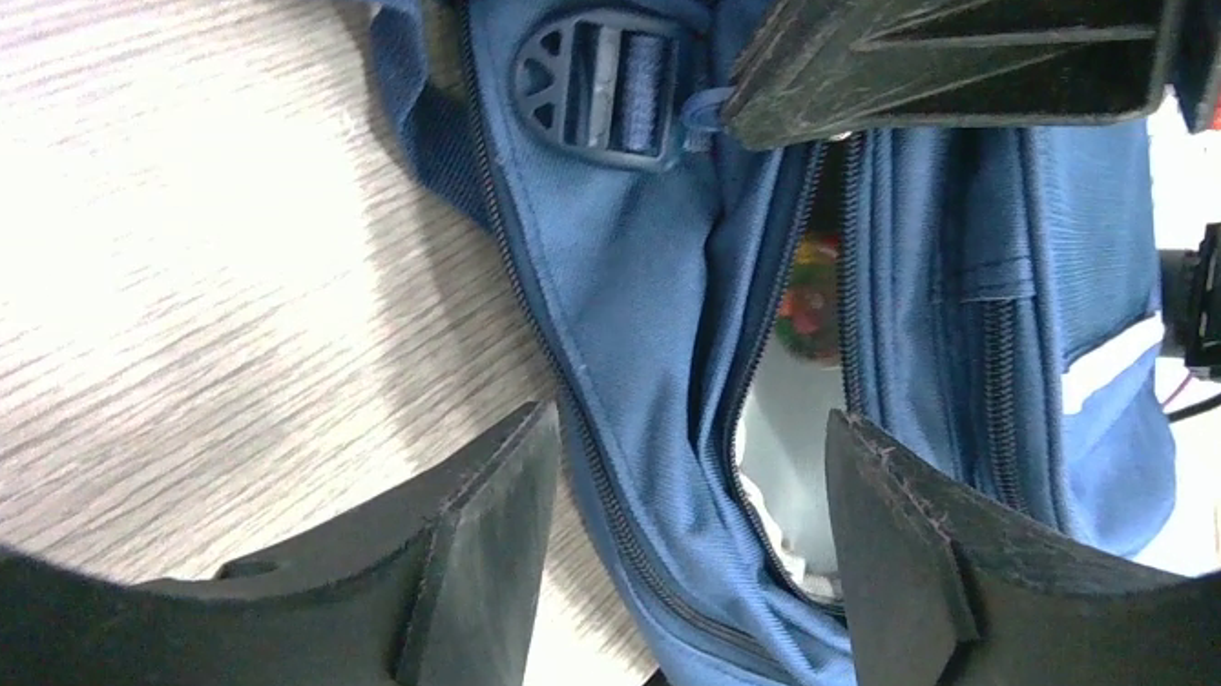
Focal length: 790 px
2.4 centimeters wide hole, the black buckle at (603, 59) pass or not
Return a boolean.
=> False
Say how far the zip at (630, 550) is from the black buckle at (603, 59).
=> 11.7 centimeters
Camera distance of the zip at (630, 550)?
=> 19.6 centimeters
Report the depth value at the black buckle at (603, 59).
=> 17.4 centimeters
